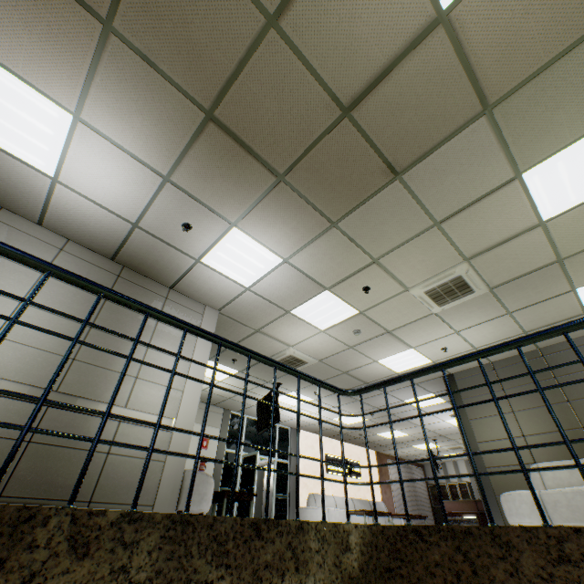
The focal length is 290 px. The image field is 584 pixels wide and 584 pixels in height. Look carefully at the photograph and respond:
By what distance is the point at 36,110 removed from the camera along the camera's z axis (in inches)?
120

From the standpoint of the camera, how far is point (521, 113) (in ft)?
9.73

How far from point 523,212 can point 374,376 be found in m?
5.43

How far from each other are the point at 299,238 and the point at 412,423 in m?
10.4

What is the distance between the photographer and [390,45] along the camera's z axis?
8.44 ft

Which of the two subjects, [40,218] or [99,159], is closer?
[99,159]

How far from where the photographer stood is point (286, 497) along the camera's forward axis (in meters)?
10.7

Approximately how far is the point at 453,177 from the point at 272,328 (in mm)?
4219

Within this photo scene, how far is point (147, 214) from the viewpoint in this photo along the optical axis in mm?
4035

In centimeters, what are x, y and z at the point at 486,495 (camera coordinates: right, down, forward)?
(410, 430, 615)

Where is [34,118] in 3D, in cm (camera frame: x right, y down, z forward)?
(-274, -185, 310)

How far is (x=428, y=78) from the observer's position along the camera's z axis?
2758 millimetres

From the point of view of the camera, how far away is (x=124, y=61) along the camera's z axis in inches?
107

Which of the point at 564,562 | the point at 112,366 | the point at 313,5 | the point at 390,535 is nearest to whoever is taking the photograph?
the point at 564,562

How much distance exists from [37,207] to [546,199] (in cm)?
670

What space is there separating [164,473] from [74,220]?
3.71 meters

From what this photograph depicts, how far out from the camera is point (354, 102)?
9.63 feet

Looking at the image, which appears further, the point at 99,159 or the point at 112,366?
the point at 112,366

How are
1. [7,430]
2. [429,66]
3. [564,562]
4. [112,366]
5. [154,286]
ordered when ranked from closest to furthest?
[564,562]
[429,66]
[7,430]
[112,366]
[154,286]

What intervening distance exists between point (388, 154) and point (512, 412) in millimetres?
6527

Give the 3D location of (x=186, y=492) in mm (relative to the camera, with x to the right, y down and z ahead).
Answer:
(-1437, 2730, 3980)

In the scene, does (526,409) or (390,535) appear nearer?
(390,535)

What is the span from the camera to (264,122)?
309cm
